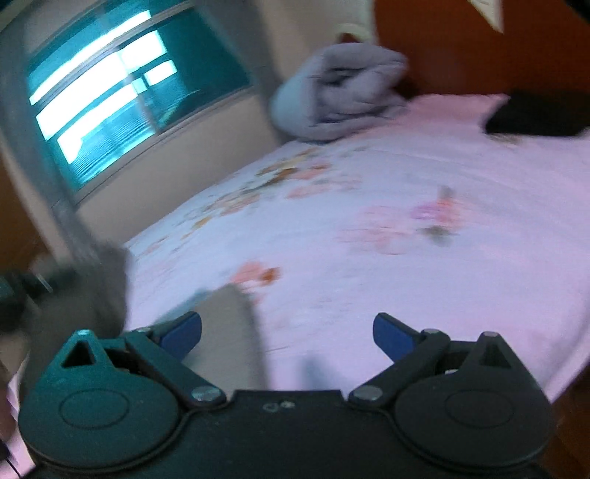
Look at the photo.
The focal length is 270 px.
What's the z-distance of the rolled grey blanket located at x=343, y=88 from the camera?
1) 33.4 inches
2) 60.6 inches
3) 18.4 inches
1)
At what distance from the camera does the point at x=207, y=286 appear?
1) 17.0 inches
2) 25.5 inches
3) 11.3 inches
4) 38.2 inches
1)
ok so the pink floral bedsheet located at x=406, y=206 and the point at x=319, y=371, which one is further away from the camera in this shot
1) the pink floral bedsheet located at x=406, y=206
2) the point at x=319, y=371
1)
depth of the point at x=76, y=163
1) 27.1 inches
2) 90.6 inches
3) 60.6 inches
4) 40.6 inches
3)
Any idea how far the point at x=319, y=371 is from the rolled grey blanket located at x=343, y=88?
1) 18.9 inches
2) 73.2 inches
3) 37.2 inches
4) 9.6 inches
3)
